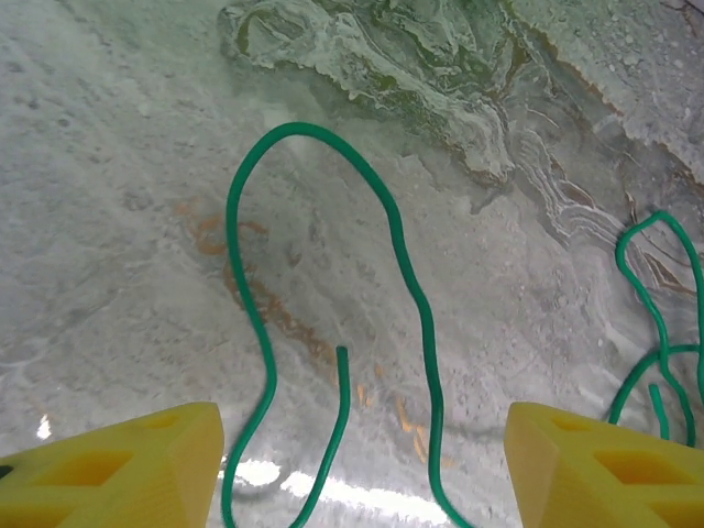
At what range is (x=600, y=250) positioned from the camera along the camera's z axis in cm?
16.1

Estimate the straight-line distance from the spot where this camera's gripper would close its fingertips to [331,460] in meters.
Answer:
0.06

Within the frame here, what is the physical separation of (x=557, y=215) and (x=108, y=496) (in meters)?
0.15

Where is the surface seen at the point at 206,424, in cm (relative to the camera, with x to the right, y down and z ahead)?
(-3.0, 3.2, 8.6)

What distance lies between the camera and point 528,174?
15.3 cm

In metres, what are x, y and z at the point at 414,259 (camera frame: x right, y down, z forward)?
(0.019, -0.002, 0.144)

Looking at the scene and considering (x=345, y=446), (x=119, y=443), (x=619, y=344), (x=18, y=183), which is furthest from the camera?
(x=619, y=344)

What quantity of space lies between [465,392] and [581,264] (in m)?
0.06

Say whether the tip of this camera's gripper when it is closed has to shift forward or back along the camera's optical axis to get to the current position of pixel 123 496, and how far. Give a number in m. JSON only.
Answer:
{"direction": "back", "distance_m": 0.035}

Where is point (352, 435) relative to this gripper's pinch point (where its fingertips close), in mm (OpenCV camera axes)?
(-3, 21, 49)

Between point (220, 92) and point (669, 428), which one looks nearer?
point (220, 92)

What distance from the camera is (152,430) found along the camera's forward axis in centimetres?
7.7

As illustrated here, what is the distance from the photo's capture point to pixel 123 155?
12.1 centimetres

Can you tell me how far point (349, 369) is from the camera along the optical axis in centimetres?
14.0

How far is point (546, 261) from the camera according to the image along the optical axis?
0.512 feet

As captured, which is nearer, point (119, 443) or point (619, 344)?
point (119, 443)

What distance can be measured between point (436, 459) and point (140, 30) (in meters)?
0.16

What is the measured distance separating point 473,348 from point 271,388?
0.07m

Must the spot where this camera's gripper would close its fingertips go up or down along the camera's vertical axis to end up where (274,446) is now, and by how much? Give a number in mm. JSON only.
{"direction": "down", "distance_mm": 22}

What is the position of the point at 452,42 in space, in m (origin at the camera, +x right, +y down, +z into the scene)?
(0.032, -0.074, 0.143)

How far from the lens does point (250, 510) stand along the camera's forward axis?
5.32 inches

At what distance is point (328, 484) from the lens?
0.14m

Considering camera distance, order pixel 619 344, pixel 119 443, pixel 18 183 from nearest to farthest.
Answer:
pixel 119 443 → pixel 18 183 → pixel 619 344

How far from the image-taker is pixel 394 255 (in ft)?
0.47

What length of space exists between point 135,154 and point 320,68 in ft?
0.20

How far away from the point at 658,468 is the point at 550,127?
4.75 inches

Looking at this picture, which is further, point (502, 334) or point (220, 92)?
point (502, 334)
